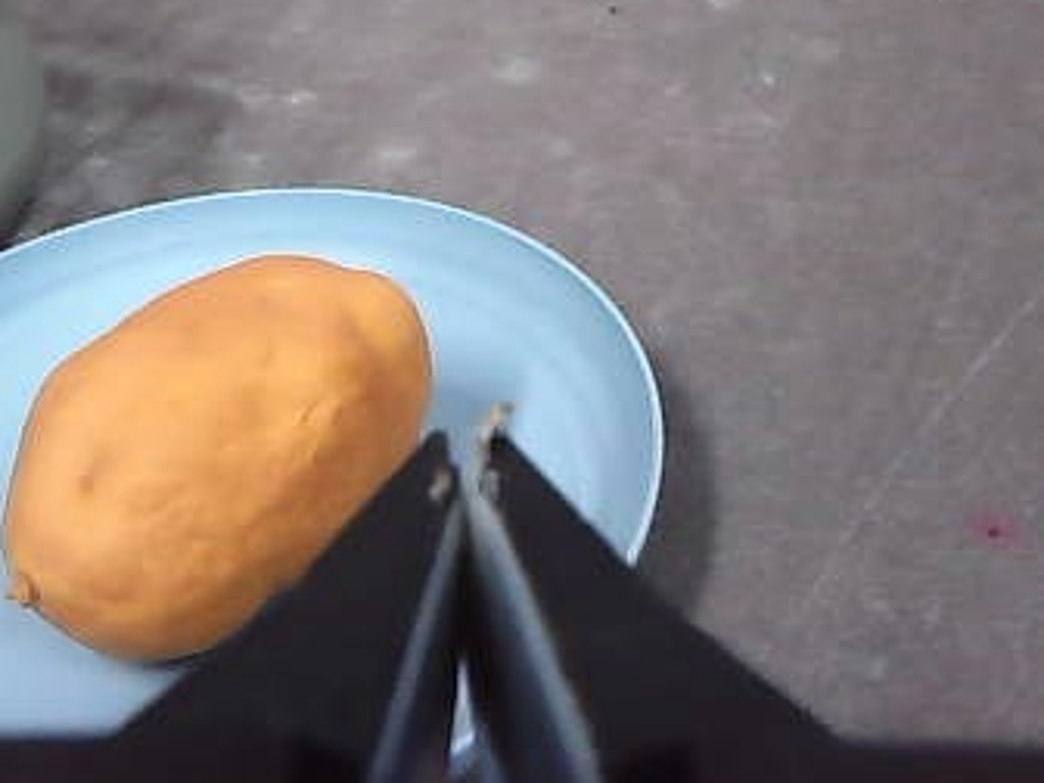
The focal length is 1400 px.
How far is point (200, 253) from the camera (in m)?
0.375
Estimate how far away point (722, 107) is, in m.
0.445
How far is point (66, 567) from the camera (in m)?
0.248
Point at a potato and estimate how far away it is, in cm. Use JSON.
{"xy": [203, 448], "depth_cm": 25.3}
